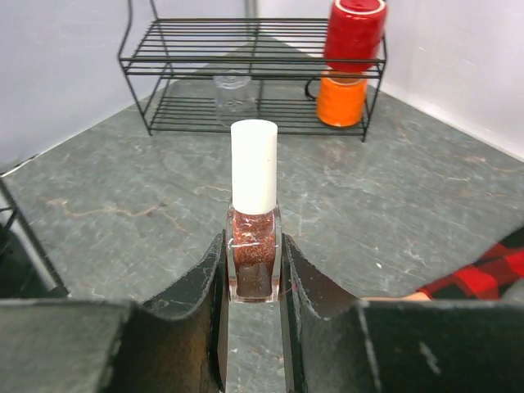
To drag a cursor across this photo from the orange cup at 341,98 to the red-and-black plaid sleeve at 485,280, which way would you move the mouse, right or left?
Right
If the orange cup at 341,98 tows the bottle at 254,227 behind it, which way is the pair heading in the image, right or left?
Right
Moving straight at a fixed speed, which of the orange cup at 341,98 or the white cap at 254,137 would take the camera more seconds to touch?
The orange cup
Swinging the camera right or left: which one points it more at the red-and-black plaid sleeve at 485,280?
Right
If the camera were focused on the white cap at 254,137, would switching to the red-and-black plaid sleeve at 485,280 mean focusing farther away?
Yes
